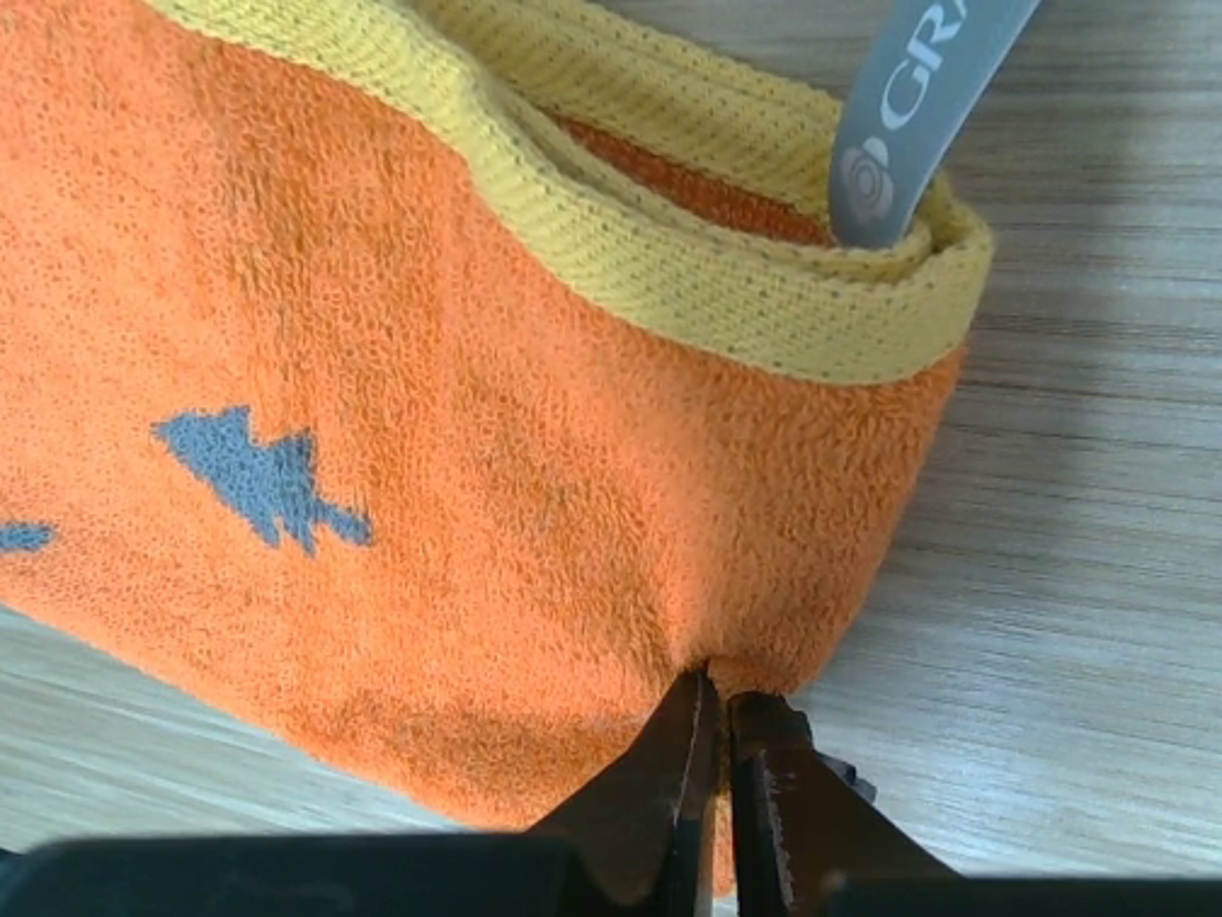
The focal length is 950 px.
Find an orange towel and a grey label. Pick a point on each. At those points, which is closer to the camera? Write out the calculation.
Orange towel: at (440, 389), depth ≈ 12.3 cm
Grey label: at (937, 54), depth ≈ 9.0 cm
Depths: 9.0 < 12.3
Answer: grey label
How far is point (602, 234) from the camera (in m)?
0.10
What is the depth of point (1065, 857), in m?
0.15
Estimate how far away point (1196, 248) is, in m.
0.10
